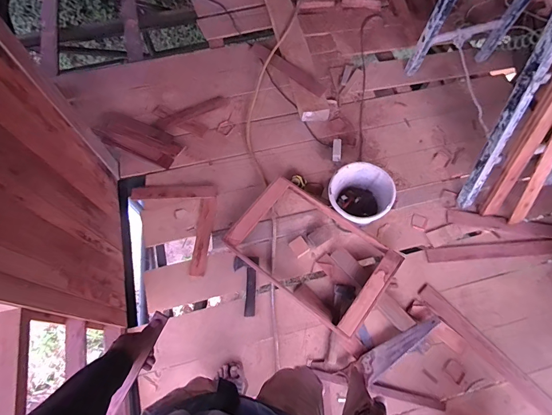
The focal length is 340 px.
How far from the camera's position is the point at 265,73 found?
2.07m

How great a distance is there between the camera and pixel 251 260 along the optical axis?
1.59 m

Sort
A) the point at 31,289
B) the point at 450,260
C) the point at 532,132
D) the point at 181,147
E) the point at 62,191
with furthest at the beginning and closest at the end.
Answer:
the point at 181,147 → the point at 450,260 → the point at 532,132 → the point at 62,191 → the point at 31,289

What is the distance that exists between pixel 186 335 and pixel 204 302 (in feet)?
0.50

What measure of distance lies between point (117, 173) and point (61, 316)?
878 mm

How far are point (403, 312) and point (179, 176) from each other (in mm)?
1274

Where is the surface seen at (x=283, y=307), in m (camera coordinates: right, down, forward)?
(0.035, 0.448, 1.524)

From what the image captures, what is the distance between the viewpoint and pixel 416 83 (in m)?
2.07

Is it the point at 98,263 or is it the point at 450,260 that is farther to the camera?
the point at 450,260

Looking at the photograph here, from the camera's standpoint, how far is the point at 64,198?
1.20 m

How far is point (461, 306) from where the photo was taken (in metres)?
1.50

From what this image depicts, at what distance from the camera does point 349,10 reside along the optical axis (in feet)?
7.66

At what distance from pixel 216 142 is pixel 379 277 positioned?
3.610 ft

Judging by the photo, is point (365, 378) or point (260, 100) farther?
point (260, 100)

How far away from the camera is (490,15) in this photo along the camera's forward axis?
2221mm

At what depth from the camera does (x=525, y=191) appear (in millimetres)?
1526

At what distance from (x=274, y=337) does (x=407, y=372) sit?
566 mm

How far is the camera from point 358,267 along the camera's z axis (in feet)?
5.08

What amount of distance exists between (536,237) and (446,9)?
3.890 feet

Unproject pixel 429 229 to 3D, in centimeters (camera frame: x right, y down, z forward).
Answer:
(74.8, 10.8, 166.1)

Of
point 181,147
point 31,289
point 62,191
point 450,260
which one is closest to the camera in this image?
point 31,289

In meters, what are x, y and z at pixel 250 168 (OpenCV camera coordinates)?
(-0.135, -0.208, 1.802)

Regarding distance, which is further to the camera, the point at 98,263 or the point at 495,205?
the point at 495,205
